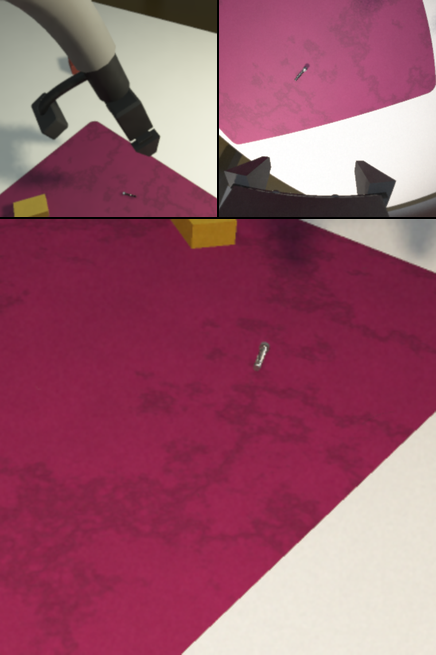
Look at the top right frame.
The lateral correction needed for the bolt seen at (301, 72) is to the left.
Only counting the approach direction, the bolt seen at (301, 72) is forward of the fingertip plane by 9.4 centimeters.
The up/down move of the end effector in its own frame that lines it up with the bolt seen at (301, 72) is 7.2 centimeters up.
